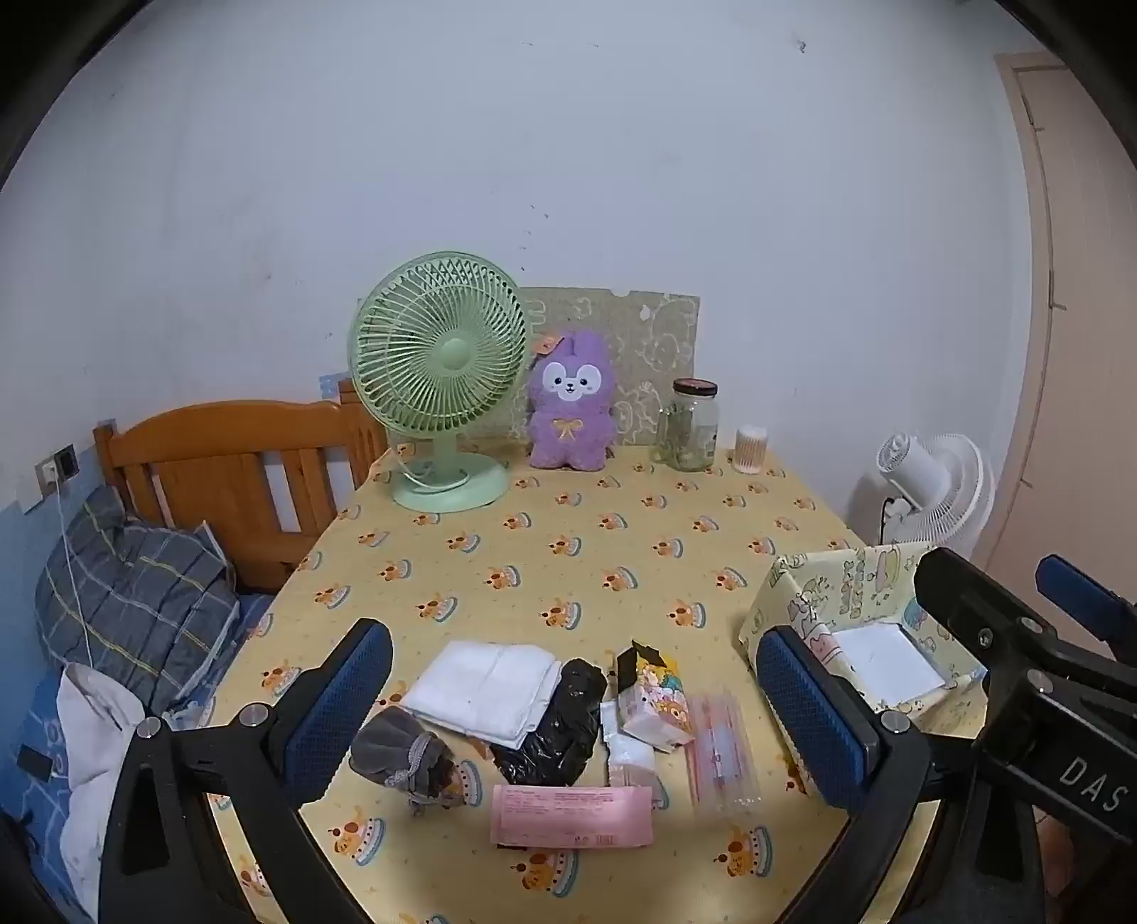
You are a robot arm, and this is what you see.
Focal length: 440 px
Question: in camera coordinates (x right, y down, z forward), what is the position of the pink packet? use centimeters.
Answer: [-2.6, 18.2, 20.1]

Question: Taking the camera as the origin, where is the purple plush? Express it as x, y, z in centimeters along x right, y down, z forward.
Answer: [0.2, -17.9, 65.2]

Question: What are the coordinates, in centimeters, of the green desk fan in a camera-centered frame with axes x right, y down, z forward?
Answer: [-13.9, -16.5, 42.1]

